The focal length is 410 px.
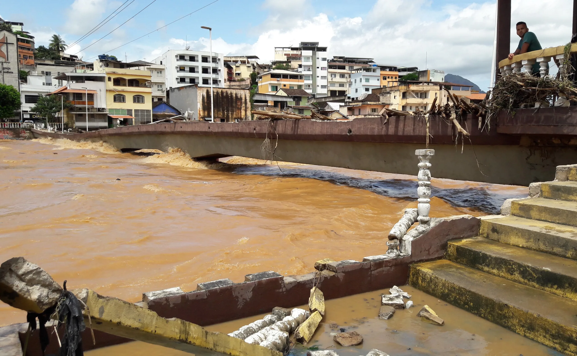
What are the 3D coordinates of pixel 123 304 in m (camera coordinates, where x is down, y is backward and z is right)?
(0.69, -2.24, -0.90)

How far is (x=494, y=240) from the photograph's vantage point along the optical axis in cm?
483

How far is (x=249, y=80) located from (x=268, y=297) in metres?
61.2

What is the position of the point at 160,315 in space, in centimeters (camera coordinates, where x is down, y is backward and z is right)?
(118, -352, -110)

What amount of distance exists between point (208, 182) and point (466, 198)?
7683mm

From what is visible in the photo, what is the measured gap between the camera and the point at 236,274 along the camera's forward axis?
5164 millimetres

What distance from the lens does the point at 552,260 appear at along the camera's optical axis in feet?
13.2

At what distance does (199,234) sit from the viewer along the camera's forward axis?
6.95m

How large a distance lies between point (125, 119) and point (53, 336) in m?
48.9

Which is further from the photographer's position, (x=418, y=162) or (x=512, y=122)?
(x=418, y=162)

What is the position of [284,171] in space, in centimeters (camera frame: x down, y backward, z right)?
(-28, -1653, -17)

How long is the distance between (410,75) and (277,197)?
58.8 m

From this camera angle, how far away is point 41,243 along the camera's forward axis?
6.32 meters

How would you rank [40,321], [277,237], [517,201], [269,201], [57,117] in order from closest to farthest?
[40,321] → [517,201] → [277,237] → [269,201] → [57,117]

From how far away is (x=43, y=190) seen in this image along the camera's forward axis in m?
10.9

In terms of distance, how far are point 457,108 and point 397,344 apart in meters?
6.38

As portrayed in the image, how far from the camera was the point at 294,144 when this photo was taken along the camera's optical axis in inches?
514

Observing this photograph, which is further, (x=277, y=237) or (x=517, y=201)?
(x=277, y=237)

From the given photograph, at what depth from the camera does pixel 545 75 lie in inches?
267

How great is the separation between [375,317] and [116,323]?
2480 millimetres

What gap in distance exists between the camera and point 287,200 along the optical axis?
10031 millimetres

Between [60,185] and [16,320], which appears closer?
[16,320]

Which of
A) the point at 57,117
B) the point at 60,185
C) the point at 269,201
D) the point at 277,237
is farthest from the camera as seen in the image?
the point at 57,117
